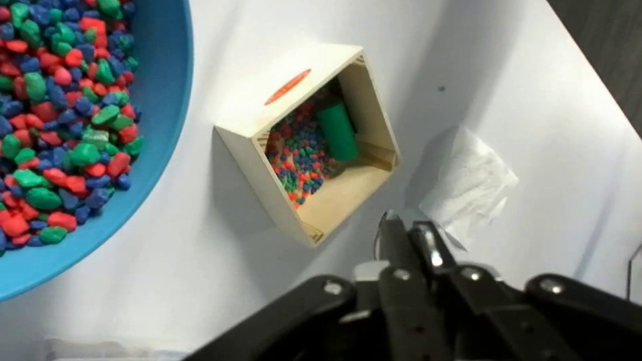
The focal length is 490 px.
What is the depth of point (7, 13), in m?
0.17
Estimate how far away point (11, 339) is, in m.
0.37
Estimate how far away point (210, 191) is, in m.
0.43
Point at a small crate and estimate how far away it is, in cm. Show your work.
Pixel: (327, 62)
Edges: (274, 65), (360, 204)
Span in pixels = sqrt((360 - 274)^2 + (204 - 65)^2) = 163 px
Real span ≈ 15.2 cm
Depth = focal length * real span / span in pixels = 490 * 15.2 / 163 = 45.7 cm
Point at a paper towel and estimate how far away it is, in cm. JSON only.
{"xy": [476, 181], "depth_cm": 68.4}
